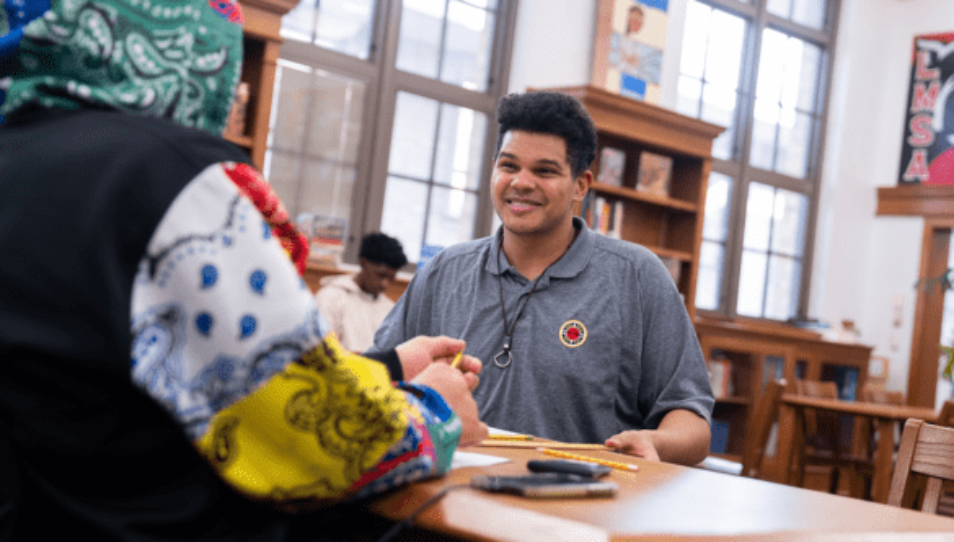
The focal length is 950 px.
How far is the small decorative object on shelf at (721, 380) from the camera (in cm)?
682.2
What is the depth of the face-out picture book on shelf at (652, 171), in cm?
619.1
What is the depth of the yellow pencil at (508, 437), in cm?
162.4
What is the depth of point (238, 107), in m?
4.312
